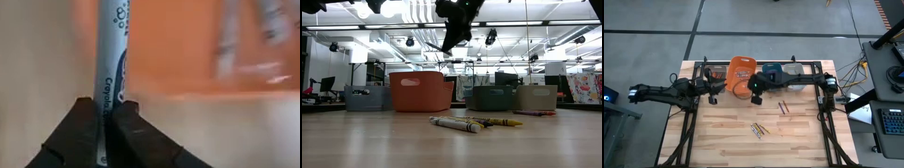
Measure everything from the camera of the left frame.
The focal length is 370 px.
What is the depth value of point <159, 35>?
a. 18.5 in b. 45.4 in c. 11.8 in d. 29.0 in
c.
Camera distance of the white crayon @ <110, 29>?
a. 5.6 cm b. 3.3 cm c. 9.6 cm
c.
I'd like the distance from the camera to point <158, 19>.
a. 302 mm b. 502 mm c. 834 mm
a.
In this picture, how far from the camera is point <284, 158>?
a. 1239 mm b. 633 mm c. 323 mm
c.
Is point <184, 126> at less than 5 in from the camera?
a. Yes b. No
b.
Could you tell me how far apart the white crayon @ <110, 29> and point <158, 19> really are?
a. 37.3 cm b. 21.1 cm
b.
